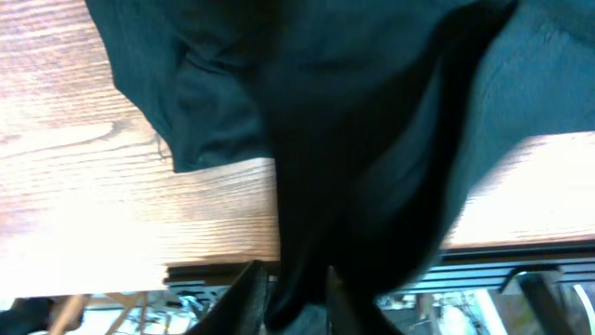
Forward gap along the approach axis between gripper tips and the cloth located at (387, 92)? 4.5 in
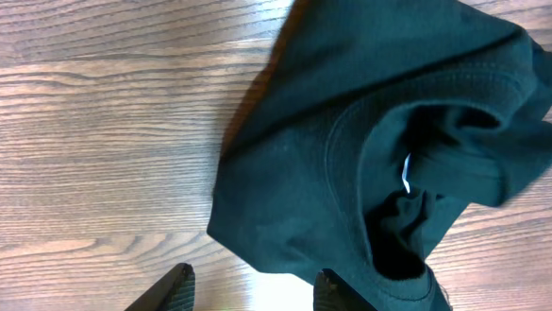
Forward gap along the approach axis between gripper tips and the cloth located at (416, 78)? 4.9 in
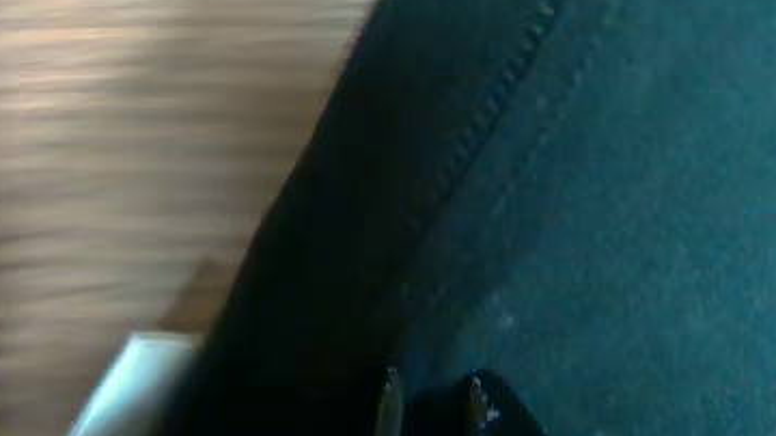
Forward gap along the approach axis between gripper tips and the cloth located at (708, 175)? 0.6 in
